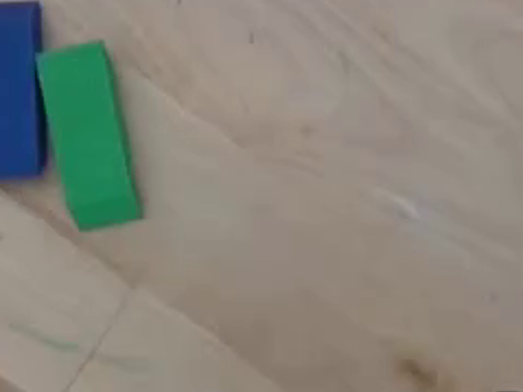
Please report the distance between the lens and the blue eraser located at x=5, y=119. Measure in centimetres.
19.5 centimetres.
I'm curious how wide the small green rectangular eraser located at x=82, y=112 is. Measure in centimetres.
2.1 centimetres.
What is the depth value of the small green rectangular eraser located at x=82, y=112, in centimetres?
19.3 centimetres.
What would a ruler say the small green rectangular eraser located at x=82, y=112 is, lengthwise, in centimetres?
4.9 centimetres.
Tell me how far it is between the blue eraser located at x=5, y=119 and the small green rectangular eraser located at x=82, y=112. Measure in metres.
0.022 metres.
